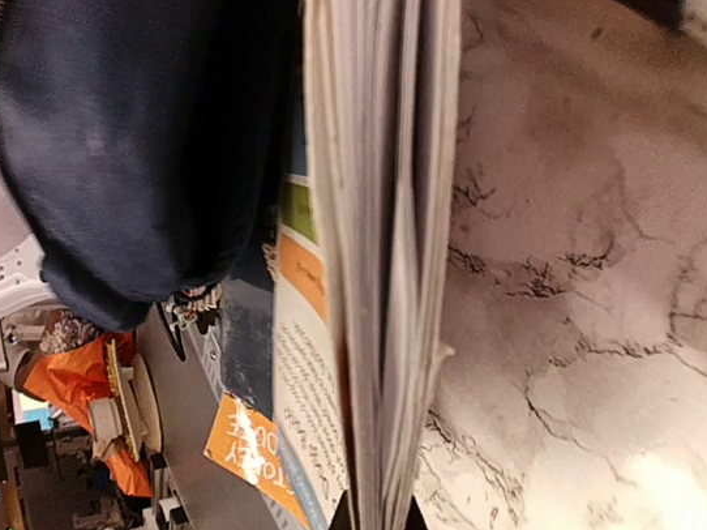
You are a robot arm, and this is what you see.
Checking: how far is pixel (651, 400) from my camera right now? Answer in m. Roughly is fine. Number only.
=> 0.12
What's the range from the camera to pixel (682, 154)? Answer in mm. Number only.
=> 108
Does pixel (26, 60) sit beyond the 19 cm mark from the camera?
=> No.
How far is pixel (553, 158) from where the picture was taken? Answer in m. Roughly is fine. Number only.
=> 0.15
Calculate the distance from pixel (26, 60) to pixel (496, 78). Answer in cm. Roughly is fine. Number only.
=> 16
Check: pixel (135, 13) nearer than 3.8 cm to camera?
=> No.
